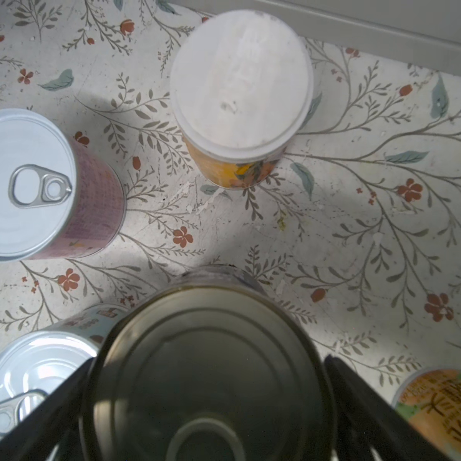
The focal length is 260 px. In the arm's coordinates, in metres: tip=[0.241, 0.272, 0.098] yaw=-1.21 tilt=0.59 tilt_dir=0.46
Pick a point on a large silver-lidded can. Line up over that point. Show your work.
Large silver-lidded can: at (207, 379)
Going straight down, the gripper lands at: (212, 372)
Offset right in the picture ≈ 0.000 m
Offset up in the picture ≈ 0.008 m, after correcting for the viewing angle (in raw pixels, the point is below the landing spot)
Picture right, in the arm's axes = (cos(yaw), sin(yaw)) = (cos(-1.21), sin(-1.21)) = (0.353, -0.936)
Picture up, in the arm's axes = (-sin(yaw), cos(yaw)) = (0.936, 0.353)
Move = offset right × picture right + offset up × picture up = 0.000 × (0.353, -0.936) + 0.008 × (0.936, 0.353) = (0.007, 0.003) m
Target = tip + move = (0.241, 0.272) + (0.007, 0.003) = (0.248, 0.275) m
Length of the move = √(0.007² + 0.003²) = 0.008 m
Lined up already (within 0.02 m)? 0.008 < 0.02, so yes
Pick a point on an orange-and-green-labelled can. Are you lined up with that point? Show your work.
Orange-and-green-labelled can: at (458, 411)
Going straight down, the gripper lands at: (212, 372)
Offset right in the picture ≈ 0.125 m
Offset up in the picture ≈ -0.037 m
Picture right, in the arm's axes = (cos(yaw), sin(yaw)) = (cos(-1.21), sin(-1.21)) = (0.353, -0.936)
Picture up, in the arm's axes = (-sin(yaw), cos(yaw)) = (0.936, 0.353)
Move = offset right × picture right + offset up × picture up = 0.125 × (0.353, -0.936) + (-0.037) × (0.936, 0.353) = (0.009, -0.130) m
Target = tip + move = (0.241, 0.272) + (0.009, -0.130) = (0.250, 0.142) m
Length of the move = √(0.009² + (-0.130)²) = 0.130 m
Lined up (within 0.02 m)? 0.130 ≥ 0.02, so no
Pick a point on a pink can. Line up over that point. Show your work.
Pink can: at (7, 187)
Going straight down, the gripper lands at: (212, 372)
Offset right in the picture ≈ -0.108 m
Offset up in the picture ≈ 0.074 m
Picture right, in the arm's axes = (cos(yaw), sin(yaw)) = (cos(-1.21), sin(-1.21)) = (0.353, -0.936)
Picture up, in the arm's axes = (-sin(yaw), cos(yaw)) = (0.936, 0.353)
Move = offset right × picture right + offset up × picture up = -0.108 × (0.353, -0.936) + 0.074 × (0.936, 0.353) = (0.031, 0.127) m
Target = tip + move = (0.241, 0.272) + (0.031, 0.127) = (0.272, 0.399) m
Length of the move = √(0.031² + 0.127²) = 0.131 m
Lined up already (within 0.02 m)? 0.131 ≥ 0.02, so no
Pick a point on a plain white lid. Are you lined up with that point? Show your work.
Plain white lid: at (239, 83)
Going straight down, the gripper lands at: (212, 372)
Offset right in the picture ≈ 0.012 m
Offset up in the picture ≈ 0.112 m
Picture right, in the arm's axes = (cos(yaw), sin(yaw)) = (cos(-1.21), sin(-1.21)) = (0.353, -0.936)
Picture up, in the arm's axes = (-sin(yaw), cos(yaw)) = (0.936, 0.353)
Move = offset right × picture right + offset up × picture up = 0.012 × (0.353, -0.936) + 0.112 × (0.936, 0.353) = (0.109, 0.028) m
Target = tip + move = (0.241, 0.272) + (0.109, 0.028) = (0.350, 0.300) m
Length of the move = √(0.109² + 0.028²) = 0.113 m
Lined up (within 0.02 m)? 0.113 ≥ 0.02, so no
